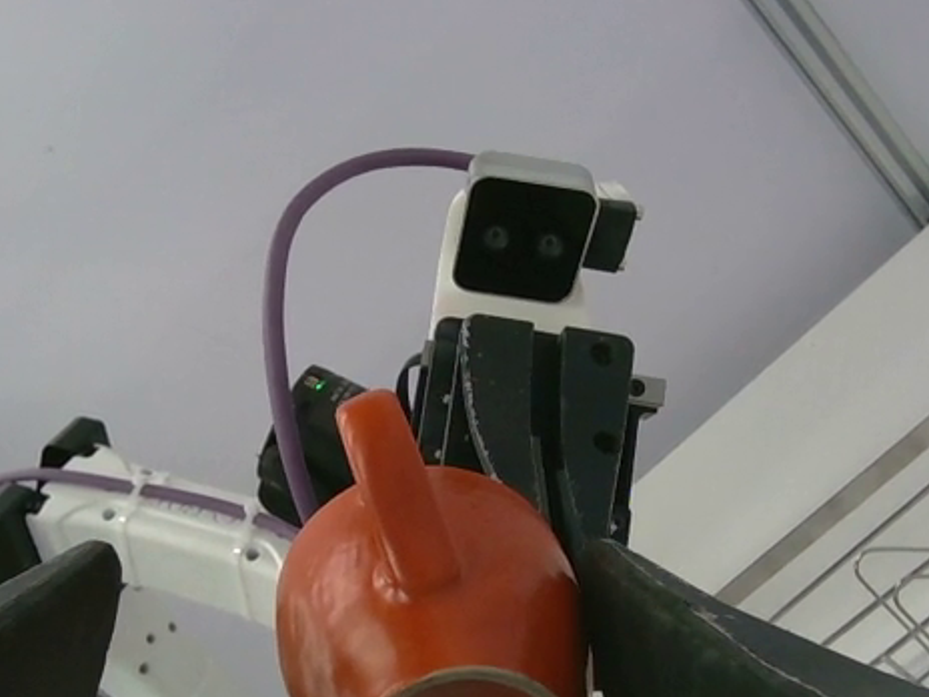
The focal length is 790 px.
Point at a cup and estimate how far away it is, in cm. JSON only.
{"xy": [429, 641], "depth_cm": 11.7}
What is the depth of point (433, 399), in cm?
24.6
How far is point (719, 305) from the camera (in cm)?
81.4
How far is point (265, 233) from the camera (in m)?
0.78
